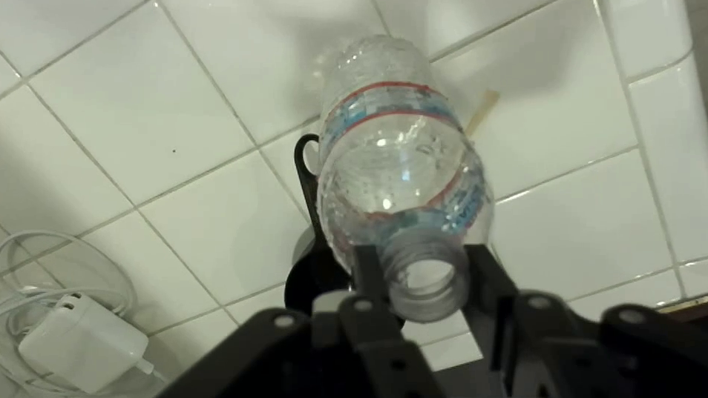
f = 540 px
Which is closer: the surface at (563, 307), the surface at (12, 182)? the surface at (563, 307)
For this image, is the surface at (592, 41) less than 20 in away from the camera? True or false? true
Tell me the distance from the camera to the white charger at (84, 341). 17.0 in
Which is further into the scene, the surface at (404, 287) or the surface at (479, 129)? the surface at (479, 129)
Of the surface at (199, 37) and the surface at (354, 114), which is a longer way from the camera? the surface at (199, 37)
